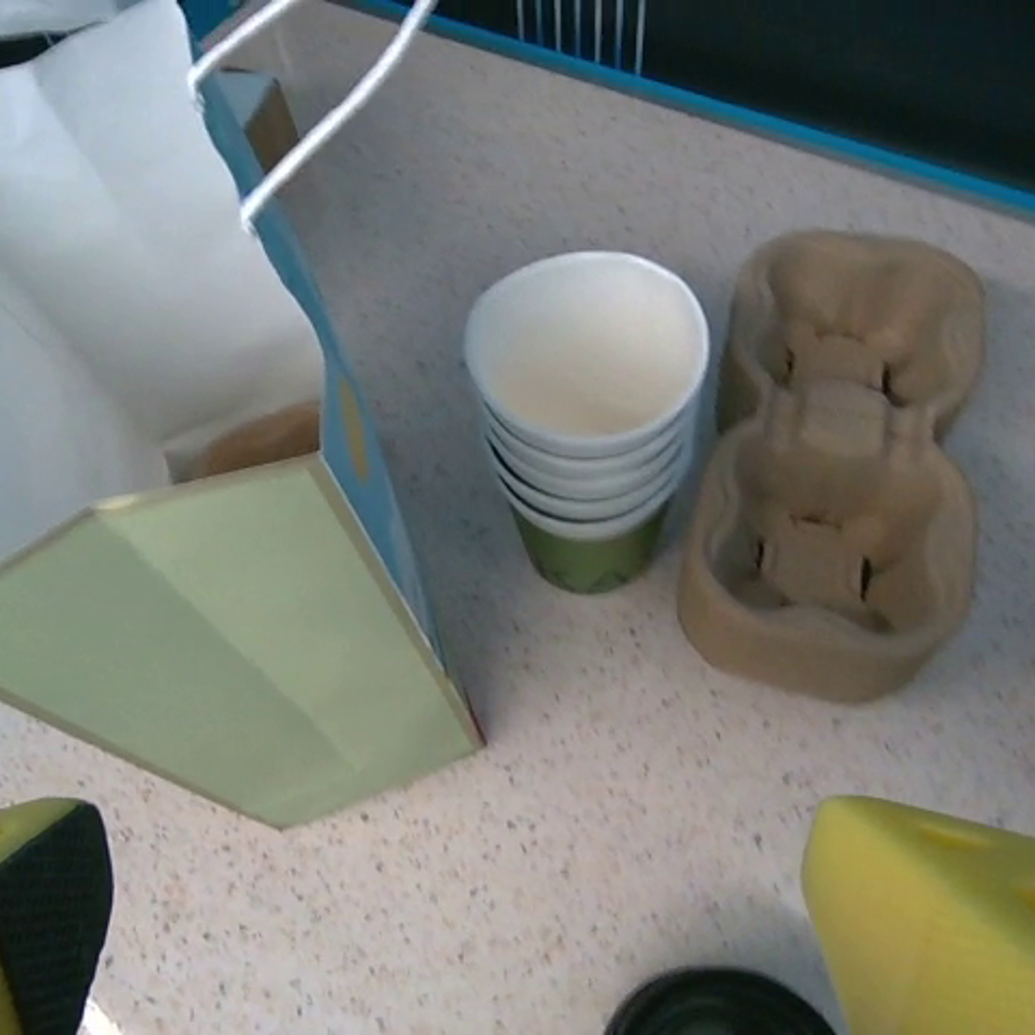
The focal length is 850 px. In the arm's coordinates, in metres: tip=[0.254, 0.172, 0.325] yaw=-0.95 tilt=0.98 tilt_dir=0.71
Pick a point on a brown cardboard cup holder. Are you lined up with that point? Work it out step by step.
Brown cardboard cup holder: at (835, 486)
Where the gripper would land if it went straight down: (557, 958)
Error right in the image ≈ 0.136 m
Error up in the image ≈ 0.177 m
Image right, in the arm's axes = (cos(yaw), sin(yaw)) = (cos(-0.95), sin(-0.95)) = (0.582, -0.813)
Image up, in the arm's axes = (-sin(yaw), cos(yaw)) = (0.813, 0.582)
Move = error right · image right + error up · image up = 0.136 · (0.582, -0.813) + 0.177 · (0.813, 0.582) = (0.223, -0.008) m
New position = tip + move = (0.254, 0.172) + (0.223, -0.008) = (0.477, 0.164) m
Length of the move = √(0.223² + (-0.008)²) = 0.223 m
Lined up (within 0.02 m)? 0.223 ≥ 0.02, so no
